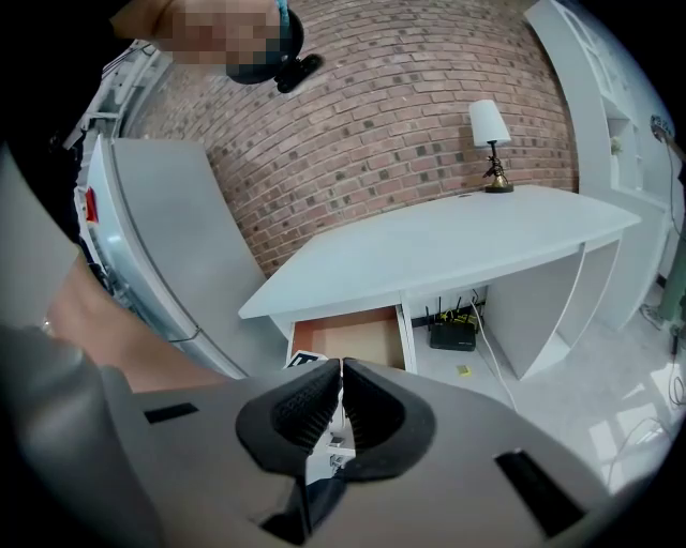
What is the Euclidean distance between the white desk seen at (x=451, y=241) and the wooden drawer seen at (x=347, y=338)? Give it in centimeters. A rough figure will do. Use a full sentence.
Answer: The Euclidean distance from the white desk seen at (x=451, y=241) to the wooden drawer seen at (x=347, y=338) measures 38 cm.
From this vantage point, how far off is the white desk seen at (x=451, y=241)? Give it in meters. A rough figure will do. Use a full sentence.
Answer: The depth of the white desk seen at (x=451, y=241) is 0.32 m.
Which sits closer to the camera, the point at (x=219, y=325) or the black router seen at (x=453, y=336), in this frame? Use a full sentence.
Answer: Of the point at (x=219, y=325) and the black router seen at (x=453, y=336), nearest the camera position is the point at (x=219, y=325).
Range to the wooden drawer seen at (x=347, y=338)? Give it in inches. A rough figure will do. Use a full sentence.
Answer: Looking through the camera, the wooden drawer seen at (x=347, y=338) is about 18 in away.
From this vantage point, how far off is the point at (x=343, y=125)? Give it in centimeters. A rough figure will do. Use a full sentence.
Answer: Along the camera's viewing axis, the point at (x=343, y=125) is 55 cm out.
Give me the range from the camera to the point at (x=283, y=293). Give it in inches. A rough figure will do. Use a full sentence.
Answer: From the viewpoint of this photo, the point at (x=283, y=293) is 14 in away.
